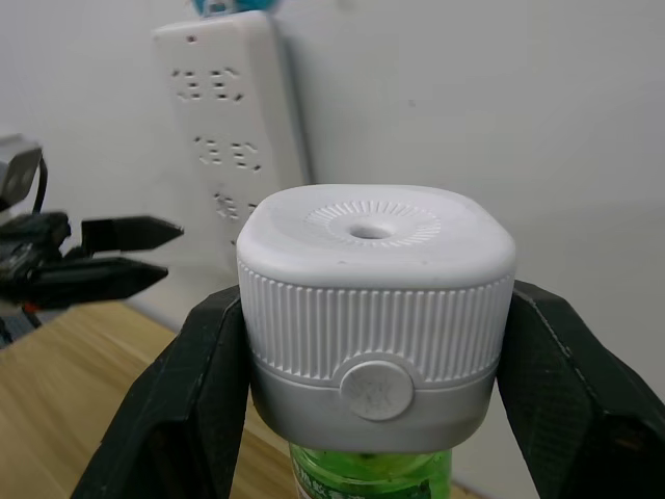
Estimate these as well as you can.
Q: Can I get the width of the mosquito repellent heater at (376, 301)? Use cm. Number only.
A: 4.8
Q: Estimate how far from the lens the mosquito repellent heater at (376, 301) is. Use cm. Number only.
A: 6.7
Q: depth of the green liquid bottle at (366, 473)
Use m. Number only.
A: 0.083
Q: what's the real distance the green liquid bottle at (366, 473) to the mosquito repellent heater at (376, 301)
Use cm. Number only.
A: 4.0
